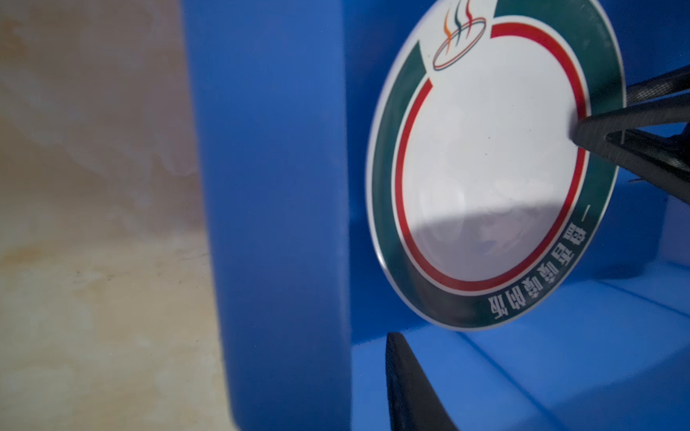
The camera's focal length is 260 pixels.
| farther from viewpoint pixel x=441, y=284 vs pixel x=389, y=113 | Pixel x=441, y=284. |
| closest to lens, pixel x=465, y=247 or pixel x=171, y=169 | Pixel x=171, y=169. |
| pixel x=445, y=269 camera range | 6in. |
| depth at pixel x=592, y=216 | 7in. |
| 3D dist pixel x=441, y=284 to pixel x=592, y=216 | 5in. |
